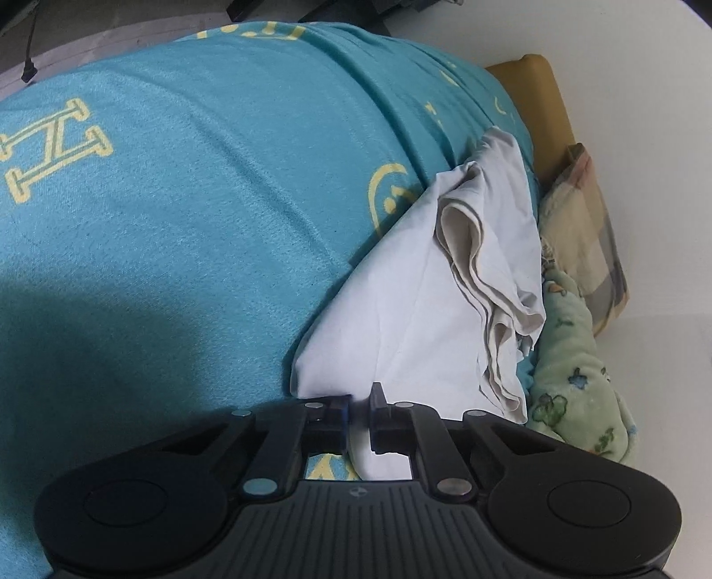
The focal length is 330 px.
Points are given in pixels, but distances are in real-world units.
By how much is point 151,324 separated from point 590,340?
827 mm

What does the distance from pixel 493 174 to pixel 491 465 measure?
0.971 feet

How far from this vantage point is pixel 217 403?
118mm

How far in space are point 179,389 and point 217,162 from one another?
9.6 centimetres

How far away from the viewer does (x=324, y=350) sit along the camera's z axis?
136 mm

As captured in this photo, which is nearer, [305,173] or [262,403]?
[262,403]

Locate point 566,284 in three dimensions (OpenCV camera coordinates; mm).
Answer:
(570, -71, 780)

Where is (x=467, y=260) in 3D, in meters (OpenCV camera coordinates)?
(0.081, -0.037, 0.234)

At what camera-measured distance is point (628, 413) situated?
1.947 ft

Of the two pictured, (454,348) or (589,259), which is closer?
(454,348)

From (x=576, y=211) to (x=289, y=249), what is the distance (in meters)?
0.949

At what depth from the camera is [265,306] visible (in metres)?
0.140

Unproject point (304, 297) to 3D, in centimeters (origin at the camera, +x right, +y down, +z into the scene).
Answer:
(-2.6, -0.6, 15.6)

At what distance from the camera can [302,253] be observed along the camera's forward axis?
0.518ft

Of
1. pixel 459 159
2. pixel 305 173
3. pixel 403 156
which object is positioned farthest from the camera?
pixel 459 159

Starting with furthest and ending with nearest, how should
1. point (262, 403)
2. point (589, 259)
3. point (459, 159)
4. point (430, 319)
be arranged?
point (589, 259), point (459, 159), point (430, 319), point (262, 403)

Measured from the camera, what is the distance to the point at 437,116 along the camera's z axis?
0.308m

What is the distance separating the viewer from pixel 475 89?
453 millimetres

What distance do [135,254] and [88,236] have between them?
0.020 metres

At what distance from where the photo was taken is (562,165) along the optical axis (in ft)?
2.734

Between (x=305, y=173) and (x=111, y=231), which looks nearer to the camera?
(x=111, y=231)

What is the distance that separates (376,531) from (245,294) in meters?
0.108

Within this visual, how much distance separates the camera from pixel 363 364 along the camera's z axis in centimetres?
14.2
